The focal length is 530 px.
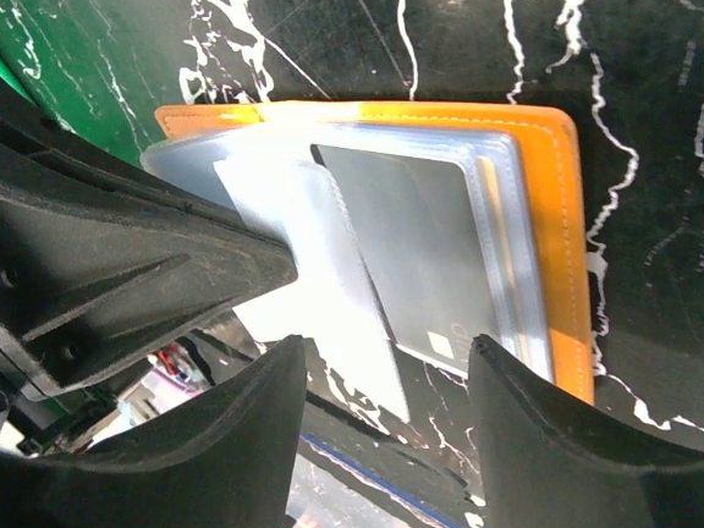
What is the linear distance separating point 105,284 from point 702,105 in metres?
0.153

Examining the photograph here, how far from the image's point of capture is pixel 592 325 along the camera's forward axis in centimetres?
14.2

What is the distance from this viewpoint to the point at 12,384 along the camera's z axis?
0.516 feet

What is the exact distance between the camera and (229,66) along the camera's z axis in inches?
6.80

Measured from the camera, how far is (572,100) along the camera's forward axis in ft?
0.345

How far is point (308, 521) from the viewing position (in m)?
0.766

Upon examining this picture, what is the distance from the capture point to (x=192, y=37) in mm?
175

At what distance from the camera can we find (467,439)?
0.243 meters

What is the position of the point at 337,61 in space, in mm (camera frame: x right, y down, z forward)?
(-3, -53, 141)

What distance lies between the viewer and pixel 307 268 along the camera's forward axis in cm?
18.2

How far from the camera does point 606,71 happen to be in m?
0.097

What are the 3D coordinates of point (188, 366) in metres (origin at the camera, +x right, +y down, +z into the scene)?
(-0.152, 0.096, 0.507)

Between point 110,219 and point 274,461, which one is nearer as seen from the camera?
point 274,461

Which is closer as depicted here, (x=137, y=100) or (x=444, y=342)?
(x=444, y=342)

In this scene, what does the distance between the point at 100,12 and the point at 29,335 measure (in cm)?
12.3

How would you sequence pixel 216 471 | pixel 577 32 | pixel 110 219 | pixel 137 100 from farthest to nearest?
pixel 137 100 → pixel 110 219 → pixel 577 32 → pixel 216 471

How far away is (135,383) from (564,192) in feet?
1.643

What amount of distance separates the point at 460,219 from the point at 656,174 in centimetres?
4.7

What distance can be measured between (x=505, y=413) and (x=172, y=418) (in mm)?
58

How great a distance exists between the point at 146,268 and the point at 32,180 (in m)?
0.037

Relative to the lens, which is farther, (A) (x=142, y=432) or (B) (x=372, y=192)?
(B) (x=372, y=192)

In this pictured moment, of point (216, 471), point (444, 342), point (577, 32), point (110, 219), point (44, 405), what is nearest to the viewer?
point (216, 471)

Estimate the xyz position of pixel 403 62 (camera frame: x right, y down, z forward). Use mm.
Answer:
(13, -48, 127)
